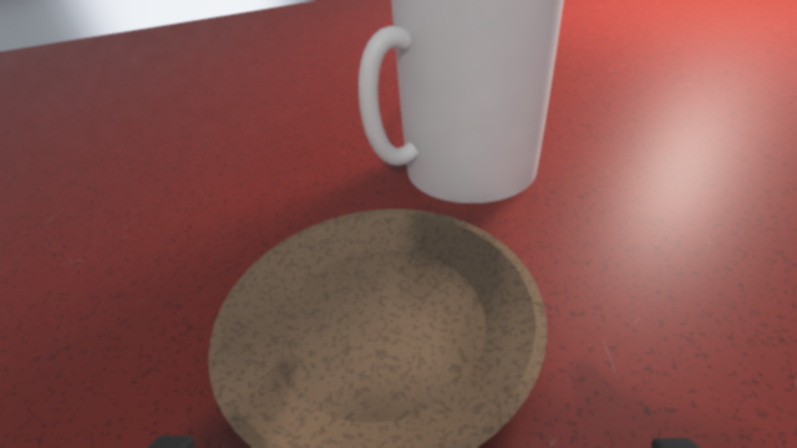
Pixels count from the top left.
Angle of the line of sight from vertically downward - 52 degrees
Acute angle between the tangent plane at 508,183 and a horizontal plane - 88 degrees
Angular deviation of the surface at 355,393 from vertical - 90 degrees
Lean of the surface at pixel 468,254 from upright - 62 degrees
